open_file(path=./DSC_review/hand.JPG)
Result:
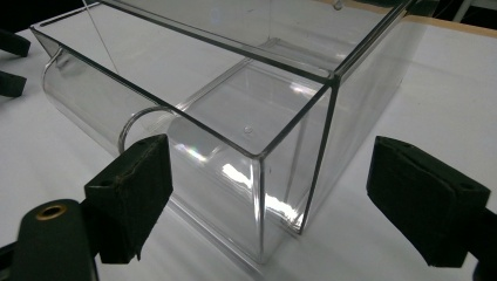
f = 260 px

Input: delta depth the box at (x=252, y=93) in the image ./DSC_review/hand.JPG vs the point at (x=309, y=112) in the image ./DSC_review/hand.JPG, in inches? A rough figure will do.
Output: 7
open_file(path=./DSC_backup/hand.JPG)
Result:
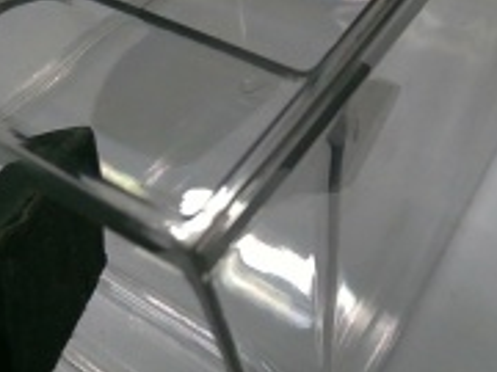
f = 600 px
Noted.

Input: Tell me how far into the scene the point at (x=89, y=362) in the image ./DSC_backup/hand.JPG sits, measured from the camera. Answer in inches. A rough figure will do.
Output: 6
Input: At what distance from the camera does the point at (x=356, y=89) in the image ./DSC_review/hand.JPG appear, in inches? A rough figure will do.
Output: 4
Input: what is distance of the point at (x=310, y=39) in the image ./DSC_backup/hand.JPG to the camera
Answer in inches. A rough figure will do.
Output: 9
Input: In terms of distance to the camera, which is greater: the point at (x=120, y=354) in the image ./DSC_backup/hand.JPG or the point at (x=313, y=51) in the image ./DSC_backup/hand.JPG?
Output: point at (x=313, y=51) in the image ./DSC_backup/hand.JPG
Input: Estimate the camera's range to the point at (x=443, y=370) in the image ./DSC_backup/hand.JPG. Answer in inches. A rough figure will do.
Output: 6
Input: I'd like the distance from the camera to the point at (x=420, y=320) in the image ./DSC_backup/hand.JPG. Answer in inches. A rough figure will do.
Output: 6
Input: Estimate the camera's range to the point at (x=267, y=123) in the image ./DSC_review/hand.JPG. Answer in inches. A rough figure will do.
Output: 9
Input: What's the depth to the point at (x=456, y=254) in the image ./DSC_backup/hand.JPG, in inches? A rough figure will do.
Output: 6
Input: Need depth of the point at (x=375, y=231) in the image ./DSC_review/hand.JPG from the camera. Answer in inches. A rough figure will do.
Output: 6
